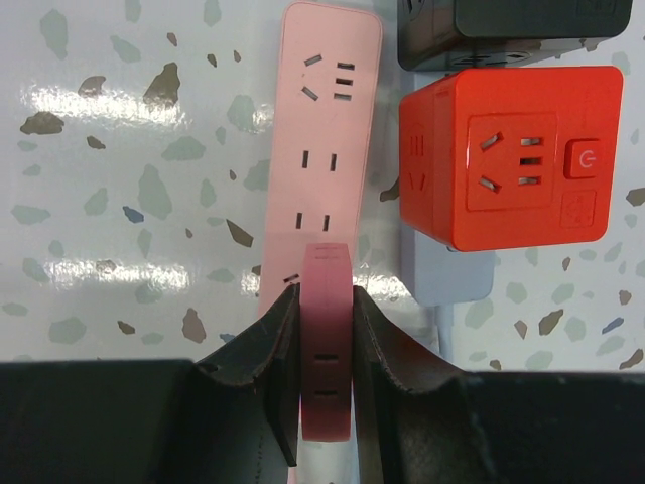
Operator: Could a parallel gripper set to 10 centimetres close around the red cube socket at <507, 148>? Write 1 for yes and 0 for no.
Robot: 1
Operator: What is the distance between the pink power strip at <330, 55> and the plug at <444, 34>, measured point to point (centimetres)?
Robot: My estimate is 5.9 centimetres.
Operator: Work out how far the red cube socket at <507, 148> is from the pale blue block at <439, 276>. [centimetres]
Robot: Around 8.7 centimetres.
